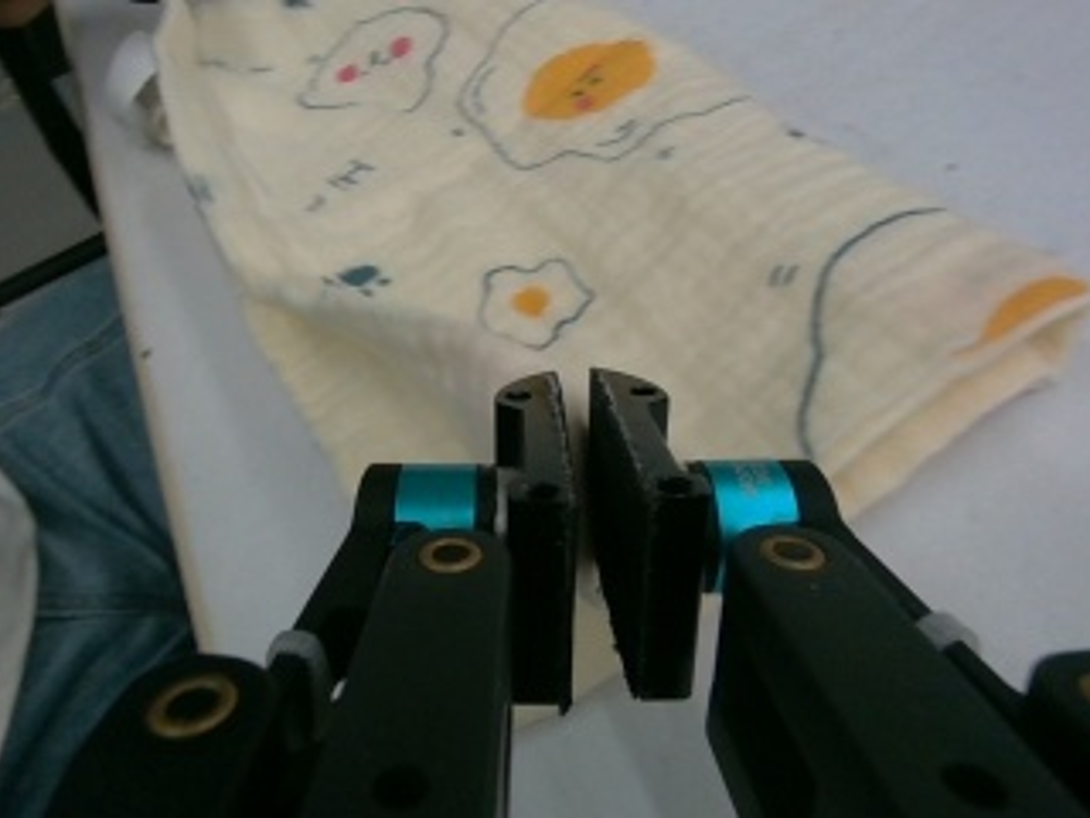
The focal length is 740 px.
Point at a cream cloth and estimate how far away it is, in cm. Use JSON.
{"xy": [509, 199], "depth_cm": 19.7}
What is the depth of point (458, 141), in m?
0.22
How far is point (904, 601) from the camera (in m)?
0.07
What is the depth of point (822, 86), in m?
0.20
